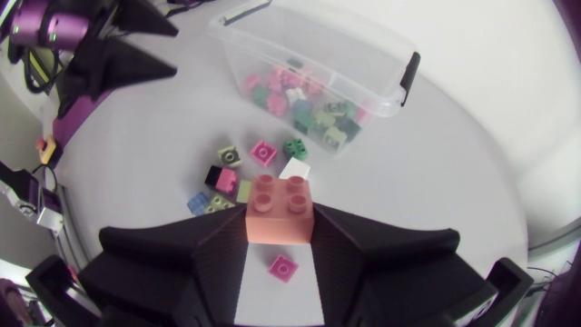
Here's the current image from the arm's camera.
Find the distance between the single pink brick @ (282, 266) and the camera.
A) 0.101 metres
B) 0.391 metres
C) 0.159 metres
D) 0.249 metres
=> D
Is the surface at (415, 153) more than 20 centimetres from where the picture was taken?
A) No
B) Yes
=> B
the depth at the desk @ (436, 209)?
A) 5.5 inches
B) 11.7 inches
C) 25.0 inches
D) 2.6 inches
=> B
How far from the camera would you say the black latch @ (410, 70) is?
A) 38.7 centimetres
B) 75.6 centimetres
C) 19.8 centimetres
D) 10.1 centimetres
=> C
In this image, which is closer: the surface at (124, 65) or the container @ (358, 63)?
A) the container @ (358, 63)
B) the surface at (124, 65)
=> B
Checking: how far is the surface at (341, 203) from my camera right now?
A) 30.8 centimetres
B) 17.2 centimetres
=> A
